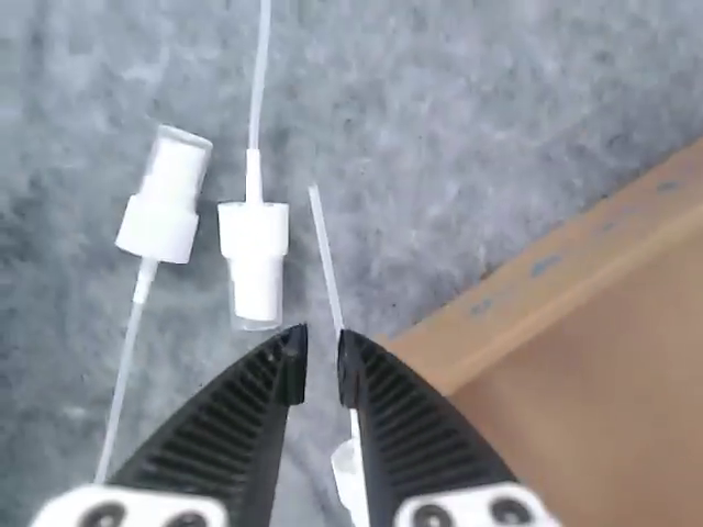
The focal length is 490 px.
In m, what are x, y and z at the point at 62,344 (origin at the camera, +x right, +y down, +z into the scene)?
(-0.104, 0.028, 0.173)

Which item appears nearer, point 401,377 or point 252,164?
point 401,377

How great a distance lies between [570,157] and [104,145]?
162 millimetres

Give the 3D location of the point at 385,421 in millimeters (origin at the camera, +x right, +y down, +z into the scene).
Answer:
(5, 32, 103)

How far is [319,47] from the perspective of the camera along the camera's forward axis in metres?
0.17

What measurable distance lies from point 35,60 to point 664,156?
0.22 m

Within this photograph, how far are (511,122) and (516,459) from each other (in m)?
0.12

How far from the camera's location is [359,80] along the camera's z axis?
17.1cm

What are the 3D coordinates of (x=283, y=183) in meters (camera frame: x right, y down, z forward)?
(-0.027, -0.028, 0.172)

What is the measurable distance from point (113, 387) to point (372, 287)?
0.10 meters

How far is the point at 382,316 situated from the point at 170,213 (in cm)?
7.9

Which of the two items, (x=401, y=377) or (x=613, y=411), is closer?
(x=401, y=377)

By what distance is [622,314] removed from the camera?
0.18 m

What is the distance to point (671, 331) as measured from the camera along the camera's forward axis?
7.31 inches

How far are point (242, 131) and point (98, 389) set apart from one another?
0.341 feet

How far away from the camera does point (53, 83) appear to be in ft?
0.54

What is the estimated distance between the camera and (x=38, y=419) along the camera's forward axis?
0.577ft

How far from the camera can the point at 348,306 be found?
0.18 m

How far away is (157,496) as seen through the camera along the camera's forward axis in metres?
0.08

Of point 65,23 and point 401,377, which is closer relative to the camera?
point 401,377

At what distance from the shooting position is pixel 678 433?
0.621ft
